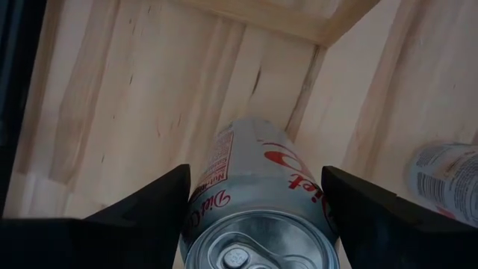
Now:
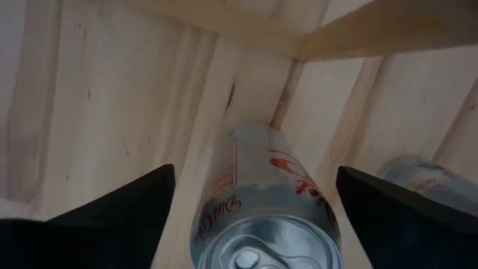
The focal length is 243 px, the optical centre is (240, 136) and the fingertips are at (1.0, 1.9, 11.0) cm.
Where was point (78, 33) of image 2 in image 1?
[128, 28]
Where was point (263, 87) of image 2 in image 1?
[287, 73]
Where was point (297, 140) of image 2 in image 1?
[319, 129]
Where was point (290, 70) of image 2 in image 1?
[312, 58]
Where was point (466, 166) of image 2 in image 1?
out of view
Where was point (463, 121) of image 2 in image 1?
out of view
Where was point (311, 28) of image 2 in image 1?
[330, 13]
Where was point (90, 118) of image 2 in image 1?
[130, 103]
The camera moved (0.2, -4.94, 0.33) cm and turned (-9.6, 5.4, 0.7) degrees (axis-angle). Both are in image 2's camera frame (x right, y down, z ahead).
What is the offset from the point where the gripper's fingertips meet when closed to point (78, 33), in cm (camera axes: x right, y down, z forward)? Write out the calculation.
In image 1: (128, 28)
Lens distortion: small
Without the rotation = (128, 28) rotated by (9.6, -5.4, -0.7) degrees = (84, -31)
Parallax in y = -31 − 33 = -64 px
Pixels from centre = -31 − 136 = -167 px
Depth = (focal length × move down − pixels from centre × move ahead) / parallax = (243 × (-4.94) − (-167) × 0.33) / (-64) = (-1200.42 − (-55.11)) / (-64) = -1145.31 / (-64) = 17.9 cm
Right of the camera ≈ -12.2 cm
Down from the camera ≈ -7.7 cm
Offset = (right, down, depth) − fingertips = (-12.2, -7.7, 17.9) − (1.0, 1.9, 11.0) = (-13.2, -9.6, 6.9) cm
Between the fingers? no
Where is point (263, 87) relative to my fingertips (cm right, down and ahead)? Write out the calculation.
In image 1: (287, 73)
Lens distortion: small
Without the rotation = (287, 73) rotated by (9.6, -5.4, -0.7) degrees = (265, 28)
Parallax in y = 28 − 87 = -59 px
Pixels from centre = 28 − 136 = -108 px
Depth = (focal length × move down − pixels from centre × move ahead) / parallax = (243 × (-4.94) − (-108) × 0.33) / (-59) = (-1200.42 − (-35.64)) / (-59) = -1164.78 / (-59) = 19.7 cm
Right of the camera = (x − centre x) × depth / focal length = (263 − 240) × 19.7 / 243 = 1.9 cm
Down from the camera = (y − centre y) × depth / focal length = (87 − 136) × 19.7 / 243 = -4.0 cm
Offset = (right, down, depth) − fingertips = (1.9, -4.0, 19.7) − (1.0, 1.9, 11.0) = (0.9, -5.9, 8.7) cm
Between the fingers? no
